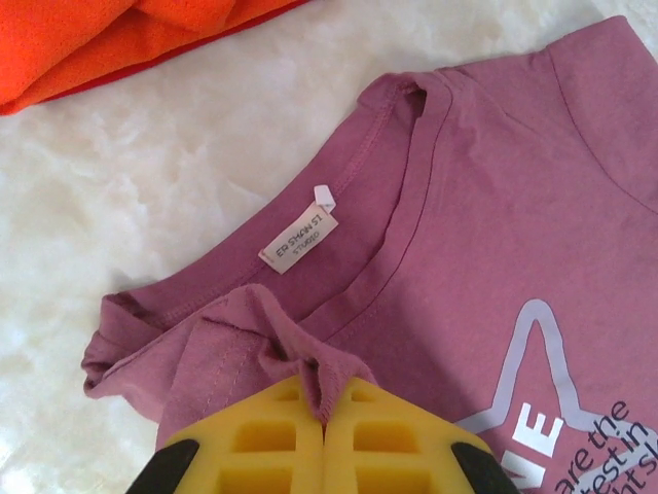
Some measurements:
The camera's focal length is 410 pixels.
What depth would a depth sensor at the camera report for point x=249, y=92? [inches] No need to be exact.
8 inches.

hey which is further back, point x=630, y=217 or point x=103, y=53
Point x=630, y=217.

Between point x=80, y=49 and point x=628, y=423, what's closest to the camera?
Point x=80, y=49.

